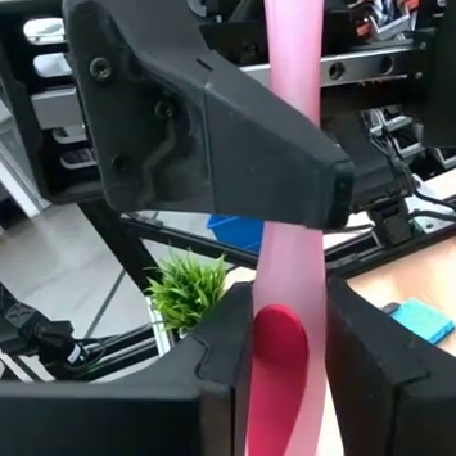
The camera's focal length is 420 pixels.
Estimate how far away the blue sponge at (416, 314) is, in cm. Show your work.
Physical size ≈ 6.5 cm
Endpoints: (400, 304), (446, 335)
Size in pixels = sqrt((446 - 400)^2 + (335 - 304)^2) = 55 px
Distance = focal length * physical size / size in pixels = 420 * 6.5 / 55 = 49.6 cm
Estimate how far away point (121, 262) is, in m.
0.599
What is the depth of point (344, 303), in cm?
8.9
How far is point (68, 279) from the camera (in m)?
3.847
